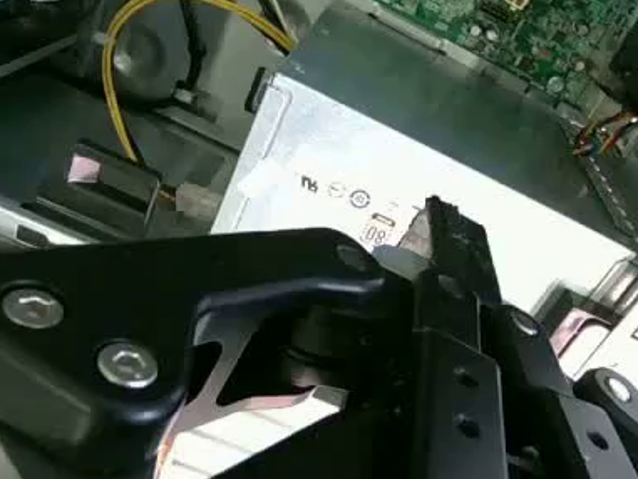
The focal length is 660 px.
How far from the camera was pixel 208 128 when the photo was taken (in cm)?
37.9

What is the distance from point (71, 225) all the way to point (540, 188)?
0.529 feet

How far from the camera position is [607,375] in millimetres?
111

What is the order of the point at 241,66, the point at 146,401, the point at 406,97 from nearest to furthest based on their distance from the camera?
the point at 146,401 → the point at 406,97 → the point at 241,66

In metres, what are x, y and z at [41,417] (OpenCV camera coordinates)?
(-0.029, 0.019, 0.071)

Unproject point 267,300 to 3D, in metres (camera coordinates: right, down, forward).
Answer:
(-0.007, 0.009, 0.098)

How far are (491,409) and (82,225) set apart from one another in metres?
0.19

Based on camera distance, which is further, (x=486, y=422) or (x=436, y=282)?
(x=436, y=282)

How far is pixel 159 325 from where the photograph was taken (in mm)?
82

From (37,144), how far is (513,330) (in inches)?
9.63

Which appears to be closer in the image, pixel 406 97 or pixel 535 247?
pixel 535 247

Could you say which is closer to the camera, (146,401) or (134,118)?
(146,401)

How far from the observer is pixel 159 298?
8.7 cm

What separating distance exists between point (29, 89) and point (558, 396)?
12.32 inches

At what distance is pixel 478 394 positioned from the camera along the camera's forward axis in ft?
0.28

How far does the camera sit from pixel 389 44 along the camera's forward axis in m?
0.32

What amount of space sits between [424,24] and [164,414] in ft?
0.96

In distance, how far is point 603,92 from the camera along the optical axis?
312 mm

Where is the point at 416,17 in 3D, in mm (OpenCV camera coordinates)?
(48, -107, 326)

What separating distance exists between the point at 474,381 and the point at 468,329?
1.7cm

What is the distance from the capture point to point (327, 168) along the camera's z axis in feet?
0.71

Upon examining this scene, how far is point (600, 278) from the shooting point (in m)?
0.22

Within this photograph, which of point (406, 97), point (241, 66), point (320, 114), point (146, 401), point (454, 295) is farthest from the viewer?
point (241, 66)
